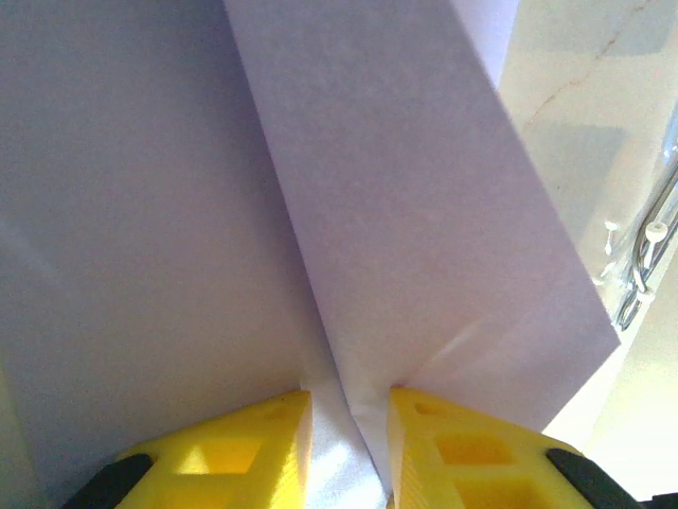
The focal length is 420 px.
Estimate, in the real 3D scene, the distance from pixel (196,378) to pixel (273,485). In cm, please. Just the number. 2.2
Work out how much farther pixel (621,133) lies from the camera than pixel (385,471) does. In cm, please. Just the number. 6.2
What's the camera's distance to pixel (212,202), in cm? Just the number. 6.1
Can you tell how far pixel (196,378) is from the camera, in cm? Just the number. 7.0
